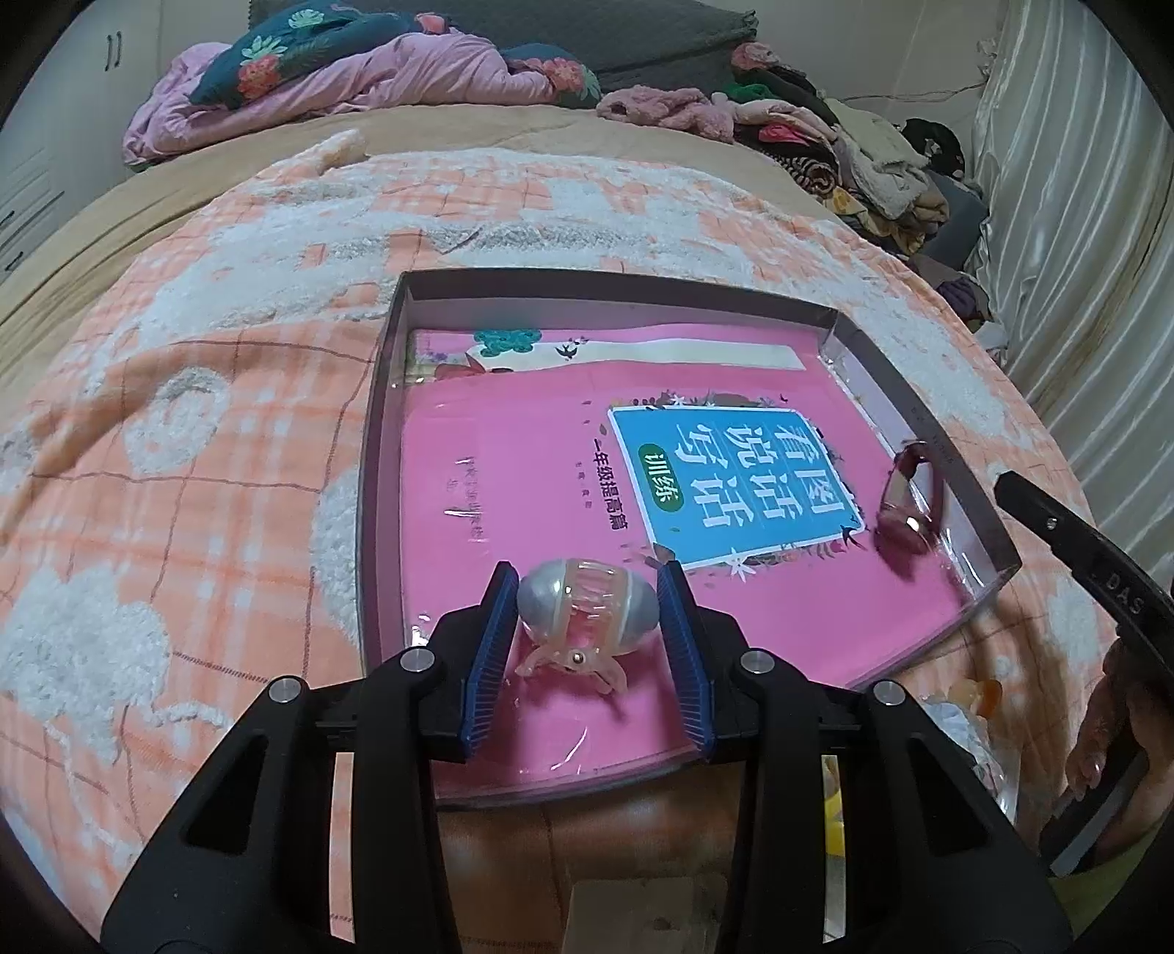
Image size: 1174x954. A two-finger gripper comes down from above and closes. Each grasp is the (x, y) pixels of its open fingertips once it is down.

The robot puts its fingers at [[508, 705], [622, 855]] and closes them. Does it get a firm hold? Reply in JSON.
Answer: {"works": true}

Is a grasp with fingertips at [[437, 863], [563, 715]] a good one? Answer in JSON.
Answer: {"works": true}

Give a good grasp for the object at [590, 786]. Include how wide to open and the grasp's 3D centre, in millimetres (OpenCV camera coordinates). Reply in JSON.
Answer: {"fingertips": [[548, 743], [567, 826]], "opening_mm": 27, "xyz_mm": [-8, 90, 105]}

